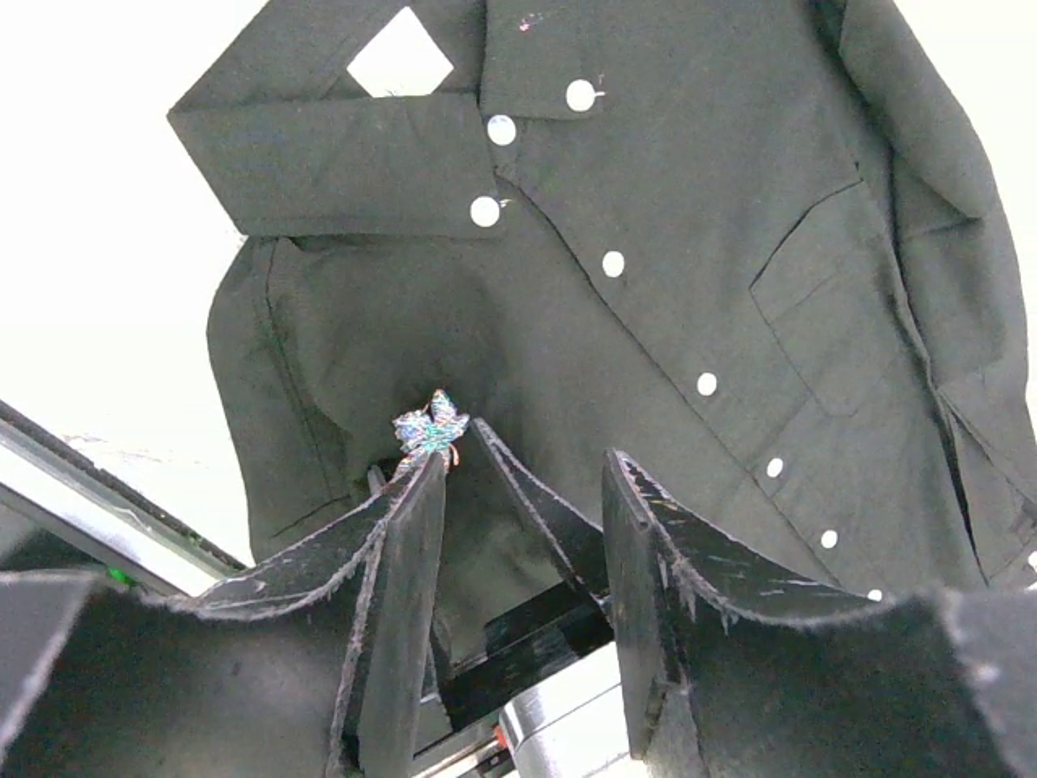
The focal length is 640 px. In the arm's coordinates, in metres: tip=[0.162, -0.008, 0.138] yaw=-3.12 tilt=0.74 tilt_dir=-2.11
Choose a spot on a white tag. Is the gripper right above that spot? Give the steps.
White tag: at (401, 54)
Where the gripper would land: (396, 368)
Offset right in the picture ≈ 0.009 m
Offset up in the picture ≈ 0.115 m
Picture right, in the arm's axes = (cos(yaw), sin(yaw)) = (cos(-3.12), sin(-3.12)) = (-1.000, -0.022)
Picture up, in the arm's axes = (-sin(yaw), cos(yaw)) = (0.022, -1.000)
Move = offset right · picture right + offset up · picture up = 0.009 · (-1.000, -0.022) + 0.115 · (0.022, -1.000) = (-0.006, -0.115) m
New position = tip + move = (0.162, -0.008) + (-0.006, -0.115) = (0.156, -0.123) m
Length of the move = √((-0.006)² + (-0.115)²) = 0.115 m
Lined up (within 0.02 m)? 0.115 ≥ 0.02, so no
